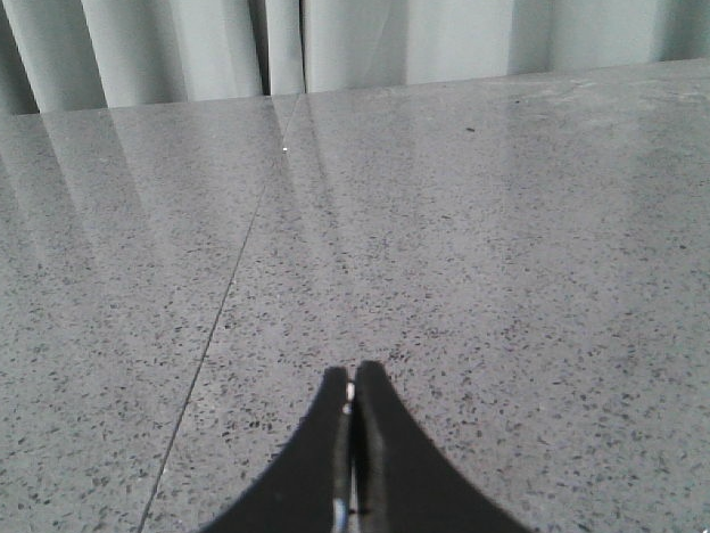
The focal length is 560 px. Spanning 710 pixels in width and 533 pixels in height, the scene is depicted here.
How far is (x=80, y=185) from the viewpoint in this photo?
449mm

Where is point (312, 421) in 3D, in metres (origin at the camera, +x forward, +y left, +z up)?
(0.089, 0.007, -0.025)

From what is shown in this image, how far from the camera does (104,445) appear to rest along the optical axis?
0.21 m

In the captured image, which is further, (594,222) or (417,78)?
(417,78)

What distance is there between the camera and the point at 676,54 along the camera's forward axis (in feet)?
2.18

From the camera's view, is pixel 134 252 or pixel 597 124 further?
pixel 597 124

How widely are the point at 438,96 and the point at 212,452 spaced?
0.49m

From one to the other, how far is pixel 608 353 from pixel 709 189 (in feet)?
0.62

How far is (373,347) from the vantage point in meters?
0.24

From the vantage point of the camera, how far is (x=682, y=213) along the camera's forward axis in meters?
0.33

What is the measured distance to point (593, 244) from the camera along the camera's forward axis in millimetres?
303

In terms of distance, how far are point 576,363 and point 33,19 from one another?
701mm

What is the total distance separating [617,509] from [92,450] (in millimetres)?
176

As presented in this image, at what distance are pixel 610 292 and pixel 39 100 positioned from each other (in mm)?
690

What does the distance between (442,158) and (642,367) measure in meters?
0.25

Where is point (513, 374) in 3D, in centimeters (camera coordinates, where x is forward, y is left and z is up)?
(22.2, -6.2, -4.2)

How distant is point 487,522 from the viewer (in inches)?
2.50

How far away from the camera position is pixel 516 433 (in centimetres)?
19.7

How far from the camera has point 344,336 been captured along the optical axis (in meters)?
0.25

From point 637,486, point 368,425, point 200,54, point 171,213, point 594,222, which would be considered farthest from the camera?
point 200,54

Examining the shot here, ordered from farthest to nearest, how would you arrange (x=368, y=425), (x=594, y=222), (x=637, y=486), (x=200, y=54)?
(x=200, y=54)
(x=594, y=222)
(x=637, y=486)
(x=368, y=425)

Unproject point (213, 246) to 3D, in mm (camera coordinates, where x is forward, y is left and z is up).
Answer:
(338, 85, 12)

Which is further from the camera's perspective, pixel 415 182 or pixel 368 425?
pixel 415 182
